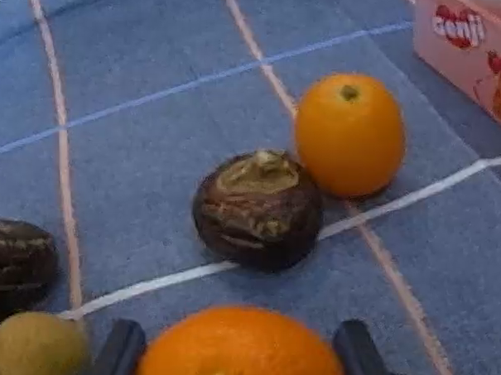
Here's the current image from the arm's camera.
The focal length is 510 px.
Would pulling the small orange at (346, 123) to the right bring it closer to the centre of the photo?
No
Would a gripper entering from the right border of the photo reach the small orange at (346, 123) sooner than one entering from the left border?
Yes
